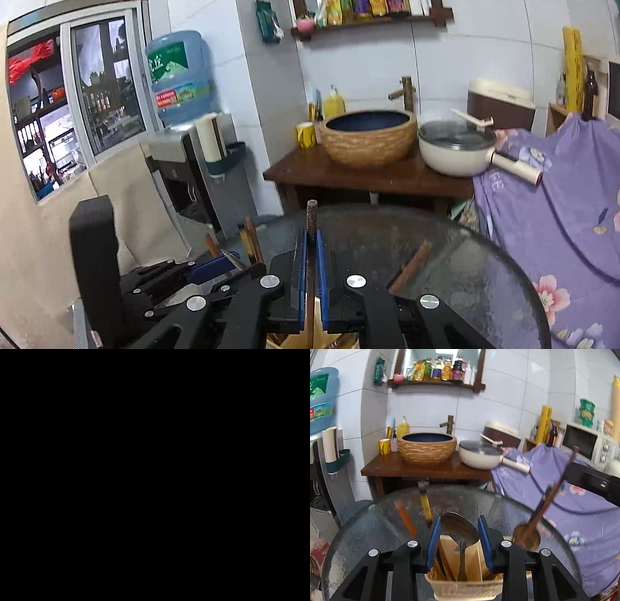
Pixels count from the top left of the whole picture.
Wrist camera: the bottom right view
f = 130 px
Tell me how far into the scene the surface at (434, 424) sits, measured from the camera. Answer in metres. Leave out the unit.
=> 1.036
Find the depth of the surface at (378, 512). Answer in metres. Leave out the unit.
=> 0.381
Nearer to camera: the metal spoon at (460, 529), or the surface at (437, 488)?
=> metal spoon at (460, 529)
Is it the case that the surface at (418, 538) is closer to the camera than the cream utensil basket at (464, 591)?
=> Yep.
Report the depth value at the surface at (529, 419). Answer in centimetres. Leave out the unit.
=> 113.3
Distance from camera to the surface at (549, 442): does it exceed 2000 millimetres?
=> Nope.
